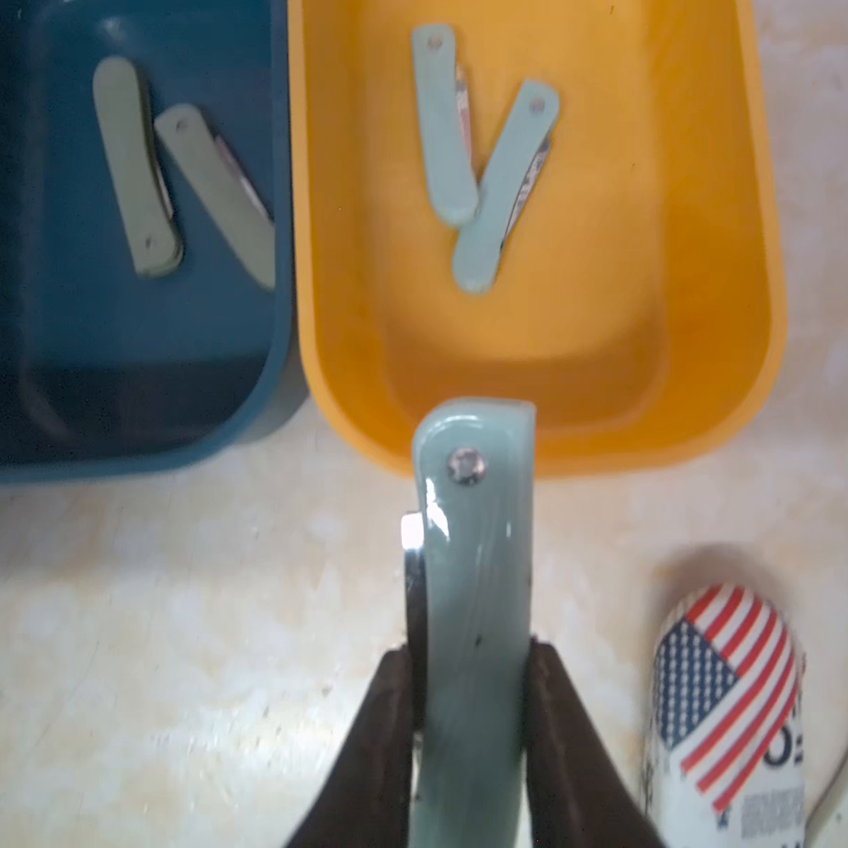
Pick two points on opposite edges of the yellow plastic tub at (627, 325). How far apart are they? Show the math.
True span ≈ 16.7 cm
Opposite edges: (296, 240), (777, 228)
Apparent span = √((777 − 296)² + (240 − 228)²) = 481 px
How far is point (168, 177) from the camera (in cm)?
23.6
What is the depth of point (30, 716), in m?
0.217
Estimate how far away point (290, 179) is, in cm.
16.9
